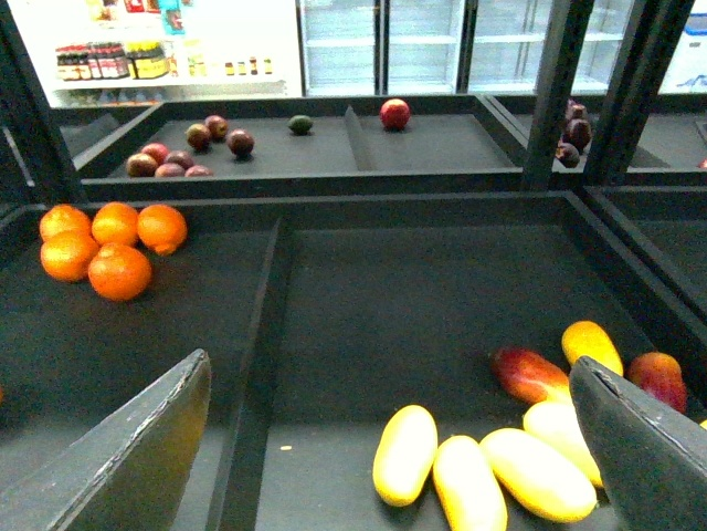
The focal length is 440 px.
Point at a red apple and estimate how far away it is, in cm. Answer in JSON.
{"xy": [393, 111], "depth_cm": 149.1}
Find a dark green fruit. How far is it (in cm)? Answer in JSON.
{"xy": [301, 124], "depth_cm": 149.1}
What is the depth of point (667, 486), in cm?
7.4
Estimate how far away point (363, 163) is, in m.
1.21
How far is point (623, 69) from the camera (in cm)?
82.8
